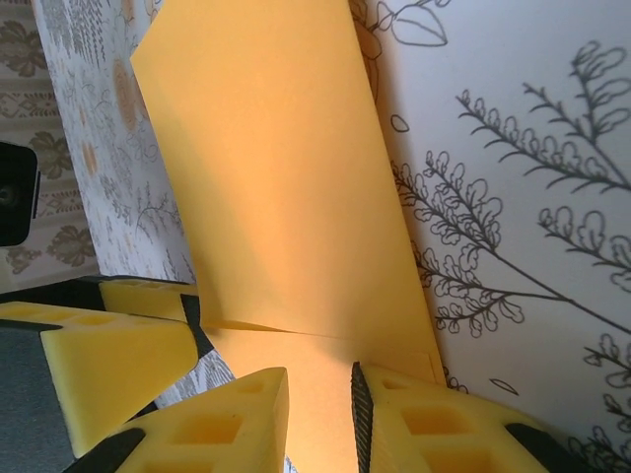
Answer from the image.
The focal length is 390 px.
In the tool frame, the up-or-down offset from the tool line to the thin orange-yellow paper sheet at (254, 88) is 65 mm up.
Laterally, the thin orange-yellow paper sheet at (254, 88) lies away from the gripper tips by 17 mm to the left.
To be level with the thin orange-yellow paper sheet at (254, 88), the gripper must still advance 32 mm.
